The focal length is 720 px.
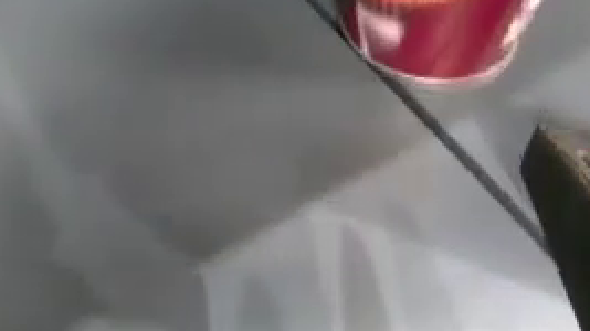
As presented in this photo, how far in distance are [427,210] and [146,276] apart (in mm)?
93

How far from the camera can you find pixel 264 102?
0.262 m

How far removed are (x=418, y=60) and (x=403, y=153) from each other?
35 mm

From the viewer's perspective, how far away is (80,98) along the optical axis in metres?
0.254

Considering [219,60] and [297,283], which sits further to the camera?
[219,60]

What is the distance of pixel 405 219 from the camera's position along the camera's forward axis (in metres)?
0.240

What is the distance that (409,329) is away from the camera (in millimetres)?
218

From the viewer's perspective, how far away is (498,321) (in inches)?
8.82

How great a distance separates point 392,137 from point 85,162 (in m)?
0.106

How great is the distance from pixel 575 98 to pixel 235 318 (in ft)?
0.498

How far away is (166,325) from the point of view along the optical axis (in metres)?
0.209

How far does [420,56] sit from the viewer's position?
0.264 metres

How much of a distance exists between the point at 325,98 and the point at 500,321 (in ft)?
0.314

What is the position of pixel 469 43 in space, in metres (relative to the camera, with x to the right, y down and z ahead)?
(0.058, -0.042, 0.259)

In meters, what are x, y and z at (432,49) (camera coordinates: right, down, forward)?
(0.046, -0.040, 0.260)

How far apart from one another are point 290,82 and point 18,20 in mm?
108

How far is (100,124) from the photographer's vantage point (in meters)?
0.248

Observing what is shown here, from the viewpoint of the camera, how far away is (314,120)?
0.260 m

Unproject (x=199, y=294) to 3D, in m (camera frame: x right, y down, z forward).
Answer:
(-0.029, 0.039, 0.216)

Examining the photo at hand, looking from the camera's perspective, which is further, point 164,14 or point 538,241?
point 164,14
